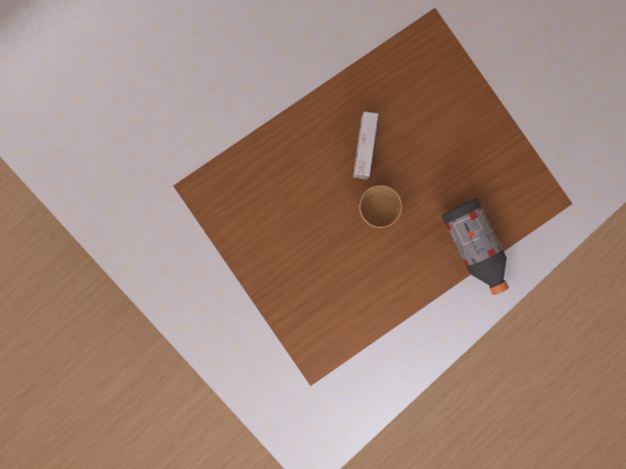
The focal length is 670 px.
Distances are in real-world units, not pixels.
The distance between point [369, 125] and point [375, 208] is 141 mm.
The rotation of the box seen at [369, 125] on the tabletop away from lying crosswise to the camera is 82 deg.
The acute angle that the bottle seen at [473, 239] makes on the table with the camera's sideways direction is 64 deg.
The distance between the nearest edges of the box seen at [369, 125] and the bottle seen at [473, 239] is 137 mm.
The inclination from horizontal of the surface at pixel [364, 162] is 0 deg.
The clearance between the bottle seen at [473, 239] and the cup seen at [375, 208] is 70 mm.
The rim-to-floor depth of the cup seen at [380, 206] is 46 mm.
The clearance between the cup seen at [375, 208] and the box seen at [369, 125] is 19 mm.
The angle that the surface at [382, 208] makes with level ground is 0 deg.
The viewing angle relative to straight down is 2 deg.
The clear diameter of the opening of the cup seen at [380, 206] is 66 mm.
